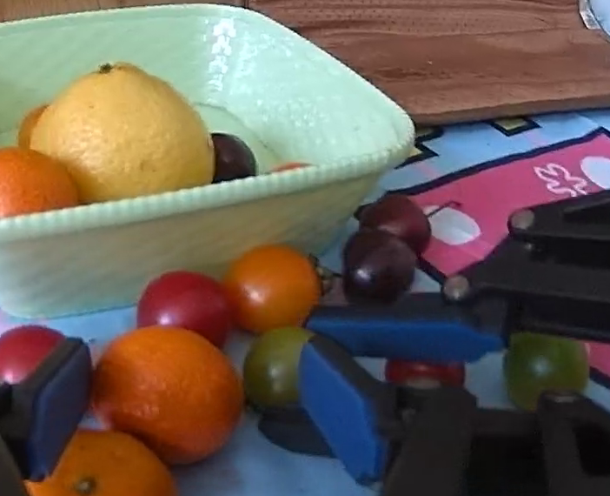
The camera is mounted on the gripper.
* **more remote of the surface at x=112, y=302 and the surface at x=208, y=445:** the surface at x=112, y=302
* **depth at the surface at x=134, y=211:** 164 millimeters
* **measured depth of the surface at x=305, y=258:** 205 millimeters
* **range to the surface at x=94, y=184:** 193 millimeters
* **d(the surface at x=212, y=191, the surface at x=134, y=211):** 22 millimeters
